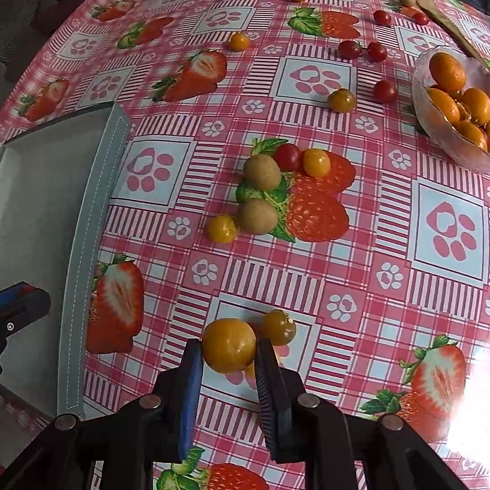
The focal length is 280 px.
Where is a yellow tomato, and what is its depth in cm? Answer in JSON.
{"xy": [229, 345], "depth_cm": 11.2}
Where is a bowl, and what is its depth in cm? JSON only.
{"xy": [429, 115], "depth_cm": 14.2}
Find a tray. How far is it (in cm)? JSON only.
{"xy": [87, 257], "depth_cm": 21.7}
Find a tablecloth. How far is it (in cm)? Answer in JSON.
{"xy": [445, 230], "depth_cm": 16.2}
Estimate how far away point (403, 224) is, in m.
0.171
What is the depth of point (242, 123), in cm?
21.5
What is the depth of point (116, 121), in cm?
21.8
